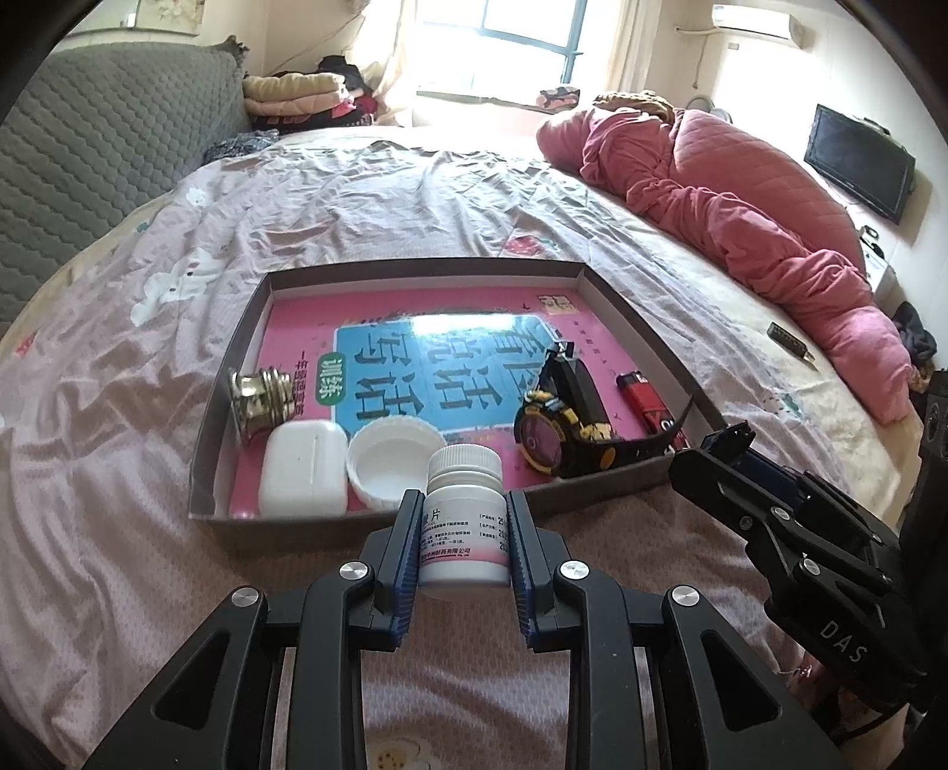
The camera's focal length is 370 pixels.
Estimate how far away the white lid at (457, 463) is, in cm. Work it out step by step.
True size: about 2.4 cm
Edge pixels: (429, 463), (502, 464)
Apparent size = sqrt((502 - 429)^2 + (464 - 463)^2) = 73 px
Distance from the camera = focal length * true size / apparent size = 370 * 2.4 / 73 = 12.2 cm
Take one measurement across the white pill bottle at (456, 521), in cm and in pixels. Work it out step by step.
True size: about 2.5 cm
Edge pixels: (422, 521), (507, 521)
Apparent size = 507 - 422 = 85 px
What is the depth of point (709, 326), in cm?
35.9
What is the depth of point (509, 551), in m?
0.098
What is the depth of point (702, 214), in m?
0.573
